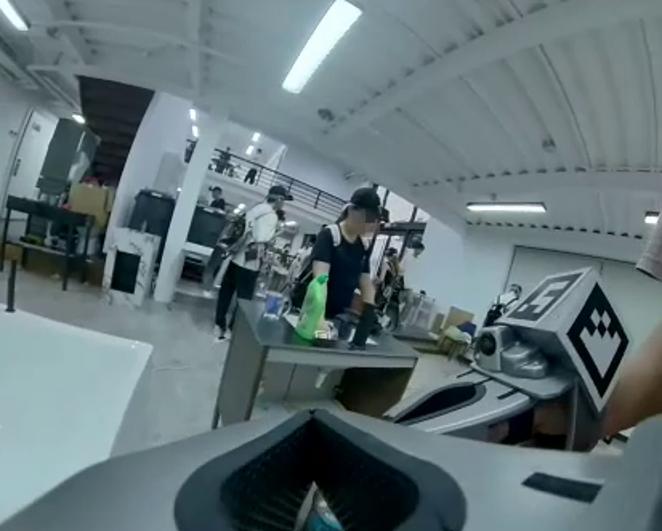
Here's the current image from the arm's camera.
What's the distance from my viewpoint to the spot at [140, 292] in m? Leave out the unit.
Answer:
1.9
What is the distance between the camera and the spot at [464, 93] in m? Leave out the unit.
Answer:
1.8
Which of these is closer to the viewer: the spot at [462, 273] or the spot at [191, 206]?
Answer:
spot at [191, 206]
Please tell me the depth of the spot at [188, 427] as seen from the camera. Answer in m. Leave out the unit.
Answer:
0.9
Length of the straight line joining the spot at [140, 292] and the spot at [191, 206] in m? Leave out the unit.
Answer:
1.1
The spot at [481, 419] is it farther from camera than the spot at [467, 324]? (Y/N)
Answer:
N
